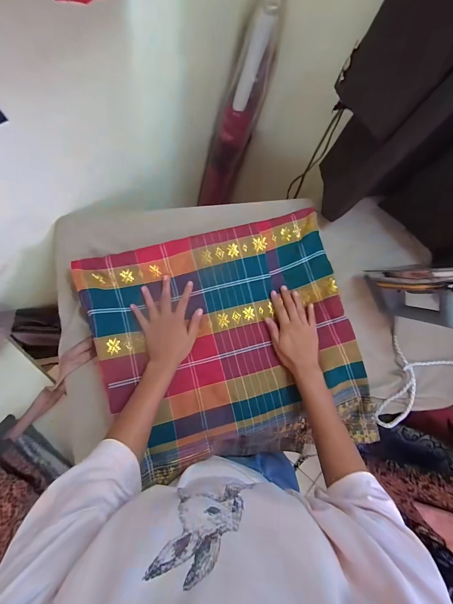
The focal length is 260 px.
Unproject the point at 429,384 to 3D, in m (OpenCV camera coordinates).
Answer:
(0.406, 0.166, 0.527)

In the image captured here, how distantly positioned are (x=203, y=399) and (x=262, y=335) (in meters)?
0.161

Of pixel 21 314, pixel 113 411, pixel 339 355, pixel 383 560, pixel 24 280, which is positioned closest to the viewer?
pixel 383 560

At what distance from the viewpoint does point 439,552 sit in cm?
68.3

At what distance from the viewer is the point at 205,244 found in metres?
0.513

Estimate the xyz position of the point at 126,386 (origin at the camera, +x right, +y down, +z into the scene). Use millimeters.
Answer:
(-167, 141, 441)

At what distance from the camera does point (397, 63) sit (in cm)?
32.4

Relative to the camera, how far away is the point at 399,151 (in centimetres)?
37.8

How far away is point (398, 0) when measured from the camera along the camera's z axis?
11.57 inches

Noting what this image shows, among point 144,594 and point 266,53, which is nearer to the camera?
point 144,594

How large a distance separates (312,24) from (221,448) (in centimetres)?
82.7

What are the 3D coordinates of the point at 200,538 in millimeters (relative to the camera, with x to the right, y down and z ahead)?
(-24, 212, 237)

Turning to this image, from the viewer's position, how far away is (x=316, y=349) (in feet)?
1.612

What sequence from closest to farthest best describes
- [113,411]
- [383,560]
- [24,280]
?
[383,560]
[113,411]
[24,280]

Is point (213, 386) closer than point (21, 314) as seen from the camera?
Yes

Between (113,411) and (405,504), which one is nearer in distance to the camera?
(113,411)

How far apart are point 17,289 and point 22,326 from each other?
0.135 metres

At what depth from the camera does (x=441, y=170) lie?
434 mm

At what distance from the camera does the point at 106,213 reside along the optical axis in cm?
54.5

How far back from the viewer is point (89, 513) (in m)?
0.258

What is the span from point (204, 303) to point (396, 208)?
1.455 ft

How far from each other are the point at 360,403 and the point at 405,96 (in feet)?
1.555

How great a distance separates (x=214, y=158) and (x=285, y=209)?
13.07 inches
